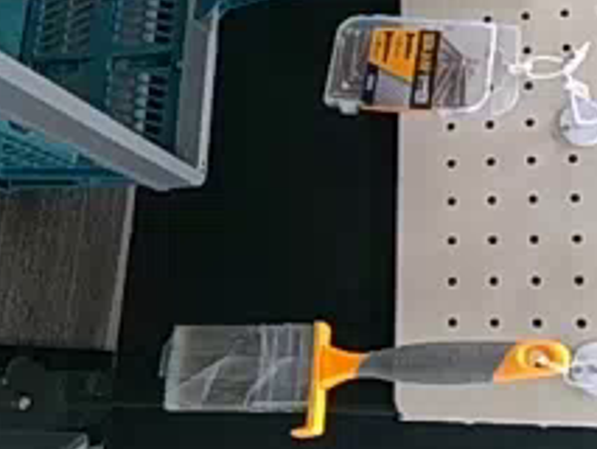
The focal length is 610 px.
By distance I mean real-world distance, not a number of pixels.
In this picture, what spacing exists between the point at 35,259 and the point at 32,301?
31 mm

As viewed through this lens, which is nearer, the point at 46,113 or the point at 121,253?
the point at 46,113

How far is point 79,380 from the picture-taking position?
515 mm

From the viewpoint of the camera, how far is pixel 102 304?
0.552m

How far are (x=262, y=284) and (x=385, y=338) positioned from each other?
0.114 meters

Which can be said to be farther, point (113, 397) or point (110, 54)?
point (113, 397)

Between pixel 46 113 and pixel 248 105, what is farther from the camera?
pixel 248 105

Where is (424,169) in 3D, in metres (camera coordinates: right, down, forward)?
(0.094, -0.040, 0.442)

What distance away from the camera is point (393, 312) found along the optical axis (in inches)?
18.17

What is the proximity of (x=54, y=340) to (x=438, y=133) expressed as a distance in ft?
1.096

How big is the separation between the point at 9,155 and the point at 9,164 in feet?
0.085

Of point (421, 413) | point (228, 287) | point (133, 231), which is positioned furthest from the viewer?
point (133, 231)

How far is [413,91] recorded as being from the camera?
0.354 m

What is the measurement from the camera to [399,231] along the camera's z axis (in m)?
0.439

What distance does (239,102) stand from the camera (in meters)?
0.548

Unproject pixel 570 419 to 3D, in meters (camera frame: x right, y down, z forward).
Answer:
(0.175, 0.126, 0.376)

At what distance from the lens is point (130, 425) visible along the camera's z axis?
0.537 m

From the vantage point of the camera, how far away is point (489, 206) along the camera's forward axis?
0.420m

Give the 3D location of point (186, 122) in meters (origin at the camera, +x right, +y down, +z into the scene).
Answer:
(-0.071, -0.066, 0.403)

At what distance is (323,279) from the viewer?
0.490 meters

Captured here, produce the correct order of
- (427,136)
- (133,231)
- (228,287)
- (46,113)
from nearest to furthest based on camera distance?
(46,113) → (427,136) → (228,287) → (133,231)

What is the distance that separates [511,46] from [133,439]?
43.1 centimetres

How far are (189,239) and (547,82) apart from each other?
0.323m
